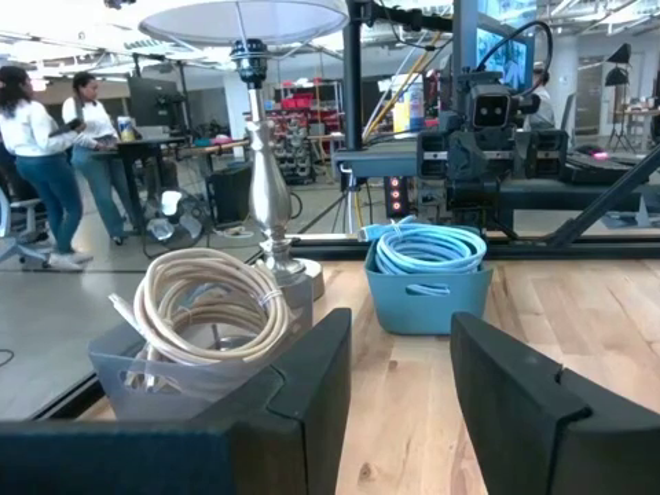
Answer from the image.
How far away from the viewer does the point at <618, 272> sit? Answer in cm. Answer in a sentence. The point at <618, 272> sits 53.3 centimetres from the camera.
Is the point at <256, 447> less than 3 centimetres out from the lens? nope
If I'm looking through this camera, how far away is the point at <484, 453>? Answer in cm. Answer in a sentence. The distance from the camera to the point at <484, 453> is 8.2 centimetres.
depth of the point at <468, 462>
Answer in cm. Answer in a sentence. In camera coordinates, the point at <468, 462> has a depth of 28.8 centimetres.
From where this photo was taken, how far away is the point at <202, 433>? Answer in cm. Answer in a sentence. The point at <202, 433> sits 3.6 centimetres from the camera.
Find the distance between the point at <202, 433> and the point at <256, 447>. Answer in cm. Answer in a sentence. The point at <256, 447> lies at a distance from the point at <202, 433> of about 0.8 centimetres.
